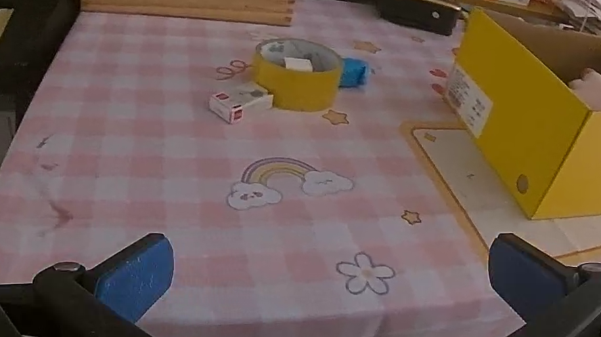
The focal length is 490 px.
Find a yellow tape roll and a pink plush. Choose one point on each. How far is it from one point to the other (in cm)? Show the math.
Yellow tape roll: pixel (295, 74), depth ≈ 45.7 cm
Pink plush: pixel (597, 89), depth ≈ 52.5 cm
Difference across the image ≈ 35.2 cm
Depth difference = 52.5 - 45.7 = 6.8 cm
Distance = sqrt(difference across the image^2 + depth difference^2) = sqrt(35.2^2 + 6.8^2) = 35.9 cm
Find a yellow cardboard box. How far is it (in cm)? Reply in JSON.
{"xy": [584, 138], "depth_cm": 35.6}
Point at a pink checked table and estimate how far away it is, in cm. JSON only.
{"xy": [229, 184], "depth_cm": 36.6}
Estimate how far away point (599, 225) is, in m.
0.417
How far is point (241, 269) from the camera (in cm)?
30.1
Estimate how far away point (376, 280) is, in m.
0.317
